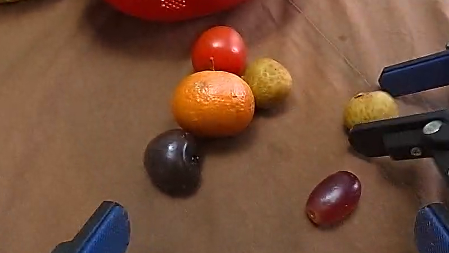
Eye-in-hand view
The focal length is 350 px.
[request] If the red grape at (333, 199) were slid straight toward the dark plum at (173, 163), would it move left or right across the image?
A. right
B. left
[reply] B
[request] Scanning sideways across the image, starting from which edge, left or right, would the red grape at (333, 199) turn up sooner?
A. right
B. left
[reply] A
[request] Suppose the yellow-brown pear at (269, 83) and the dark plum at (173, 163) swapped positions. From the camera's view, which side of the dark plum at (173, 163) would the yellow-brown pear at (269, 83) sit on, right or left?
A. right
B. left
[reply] B
